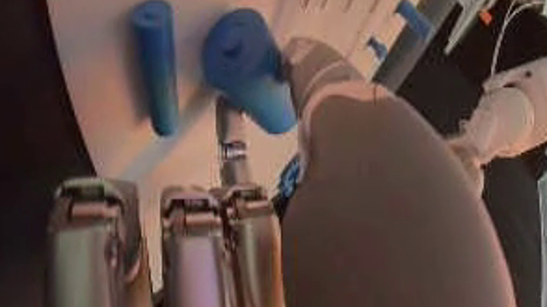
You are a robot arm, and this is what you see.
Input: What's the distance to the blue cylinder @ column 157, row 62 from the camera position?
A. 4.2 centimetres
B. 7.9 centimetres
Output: B. 7.9 centimetres
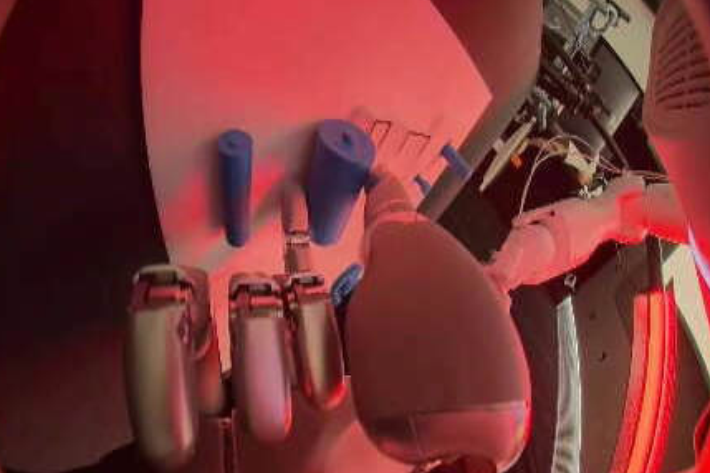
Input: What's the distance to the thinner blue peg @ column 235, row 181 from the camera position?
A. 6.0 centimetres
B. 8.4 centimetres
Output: B. 8.4 centimetres
